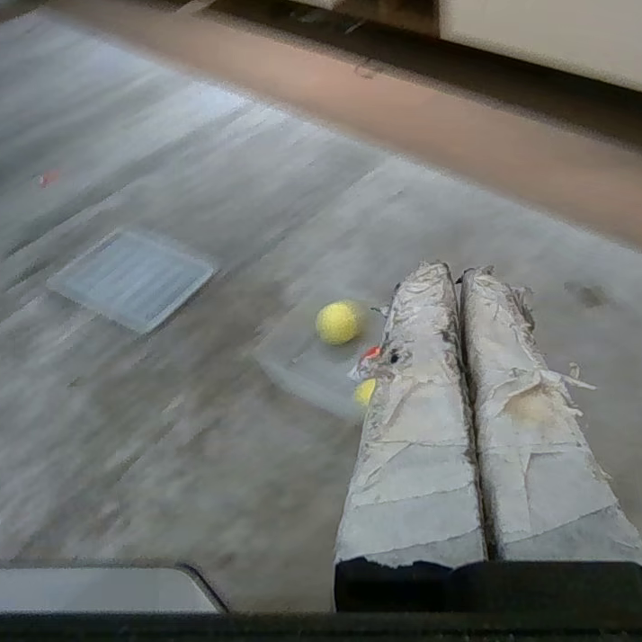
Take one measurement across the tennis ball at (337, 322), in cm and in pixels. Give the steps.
Physical size ~ 7.4 cm
Edge pixels: (316, 328), (362, 317)
Apparent size = sqrt((362 - 316)**2 + (328 - 317)**2) = 47 px
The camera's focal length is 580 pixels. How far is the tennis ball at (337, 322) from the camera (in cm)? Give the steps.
Distance from the camera = focal length * physical size / apparent size = 580 * 7.4 / 47 = 91.3 cm
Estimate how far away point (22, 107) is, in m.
1.579
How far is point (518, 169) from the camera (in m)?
1.252
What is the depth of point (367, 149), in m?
1.338
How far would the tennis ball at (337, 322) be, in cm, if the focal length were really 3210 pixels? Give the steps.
Distance from the camera = focal length * physical size / apparent size = 3210 * 7.4 / 47 = 505.4 cm
